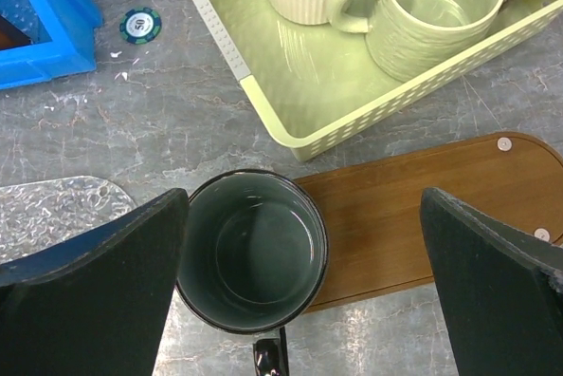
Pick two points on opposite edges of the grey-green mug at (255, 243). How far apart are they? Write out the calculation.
Physical size ≈ 8.9 cm
Edge pixels: (242, 333), (267, 171)
Size in the image = sqrt((267 - 242)^2 + (333 - 171)^2) = 164 px
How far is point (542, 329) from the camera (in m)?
0.072
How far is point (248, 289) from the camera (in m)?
0.300
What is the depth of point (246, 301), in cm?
29.2
